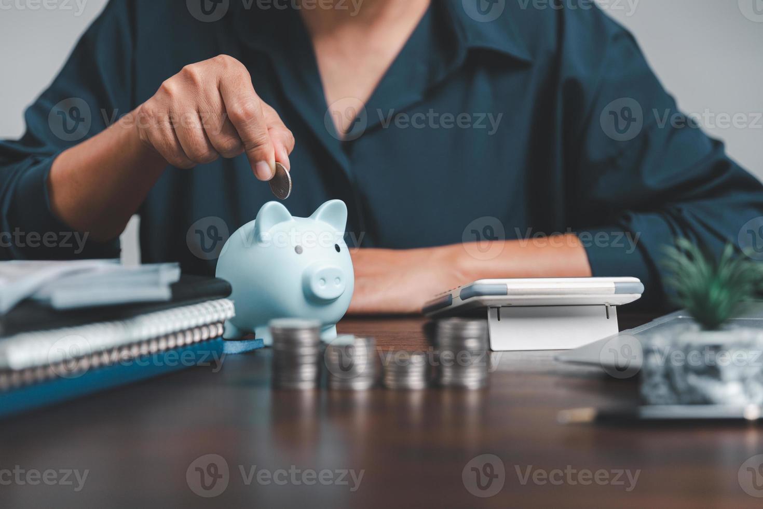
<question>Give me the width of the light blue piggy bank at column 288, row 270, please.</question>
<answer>3.9 inches</answer>
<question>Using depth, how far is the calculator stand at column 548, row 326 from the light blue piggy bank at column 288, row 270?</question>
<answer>7.3 inches</answer>
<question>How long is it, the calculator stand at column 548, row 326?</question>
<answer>3.5 inches</answer>
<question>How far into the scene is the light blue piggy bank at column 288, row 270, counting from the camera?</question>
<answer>25.8 inches</answer>
